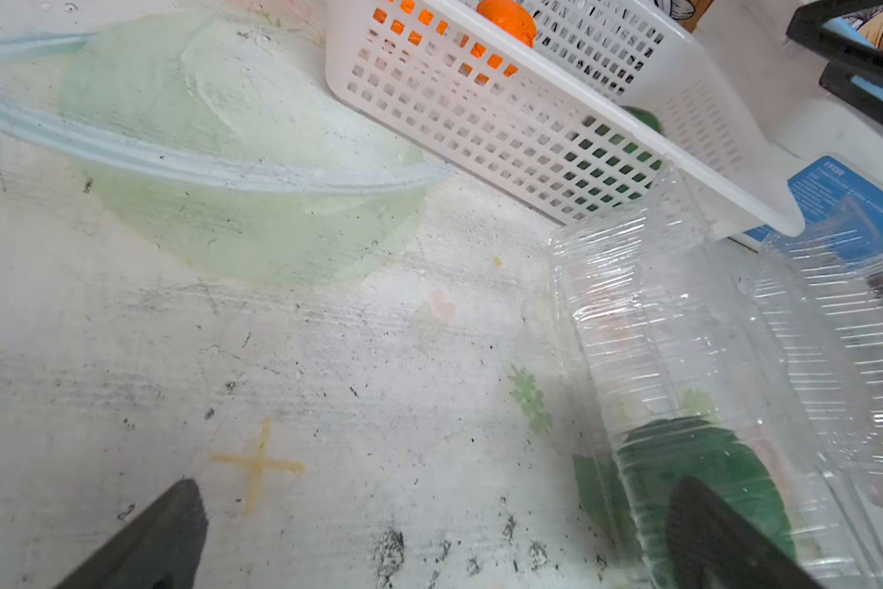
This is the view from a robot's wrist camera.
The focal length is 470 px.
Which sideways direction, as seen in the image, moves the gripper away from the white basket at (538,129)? left
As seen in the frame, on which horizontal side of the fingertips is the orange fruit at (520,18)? right
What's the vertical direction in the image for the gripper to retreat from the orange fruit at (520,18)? down
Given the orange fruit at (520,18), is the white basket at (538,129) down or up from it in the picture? down
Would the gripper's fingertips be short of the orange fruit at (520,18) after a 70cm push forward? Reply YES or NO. NO.
